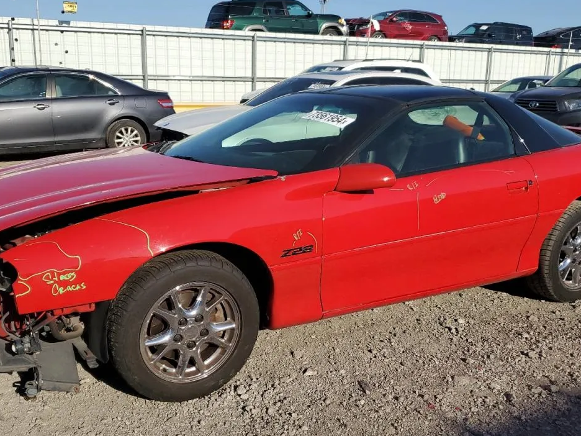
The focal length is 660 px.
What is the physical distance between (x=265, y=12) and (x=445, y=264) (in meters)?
18.7

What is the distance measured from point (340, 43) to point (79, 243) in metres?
15.9

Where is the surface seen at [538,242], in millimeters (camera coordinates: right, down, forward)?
(1619, 161, 4295)

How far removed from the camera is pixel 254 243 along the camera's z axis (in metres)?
3.23

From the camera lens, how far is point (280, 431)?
2986 millimetres

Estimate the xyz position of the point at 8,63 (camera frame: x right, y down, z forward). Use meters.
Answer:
(-5.95, -3.26, 13.93)

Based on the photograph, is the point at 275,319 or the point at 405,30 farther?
the point at 405,30

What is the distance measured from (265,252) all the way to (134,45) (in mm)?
12902

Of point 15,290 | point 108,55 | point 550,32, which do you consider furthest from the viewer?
point 550,32

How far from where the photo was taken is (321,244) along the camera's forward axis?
134 inches

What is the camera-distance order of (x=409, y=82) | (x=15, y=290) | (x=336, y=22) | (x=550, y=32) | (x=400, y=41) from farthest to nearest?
(x=550, y=32) > (x=336, y=22) > (x=400, y=41) > (x=409, y=82) > (x=15, y=290)

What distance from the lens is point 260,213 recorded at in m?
3.26

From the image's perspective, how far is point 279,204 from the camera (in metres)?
3.33

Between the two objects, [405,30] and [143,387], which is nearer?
[143,387]

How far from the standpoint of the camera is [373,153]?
12.3 feet

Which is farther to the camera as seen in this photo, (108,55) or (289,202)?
(108,55)

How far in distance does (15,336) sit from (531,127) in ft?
11.2

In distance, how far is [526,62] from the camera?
21256 millimetres

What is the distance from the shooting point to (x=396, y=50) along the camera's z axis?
62.0 ft

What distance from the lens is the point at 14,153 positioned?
10.0 m

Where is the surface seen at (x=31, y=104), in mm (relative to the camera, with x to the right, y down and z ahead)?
(-3945, -1736, 10061)

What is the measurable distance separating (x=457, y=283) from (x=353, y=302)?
2.50 ft

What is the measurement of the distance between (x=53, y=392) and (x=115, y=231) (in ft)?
3.06
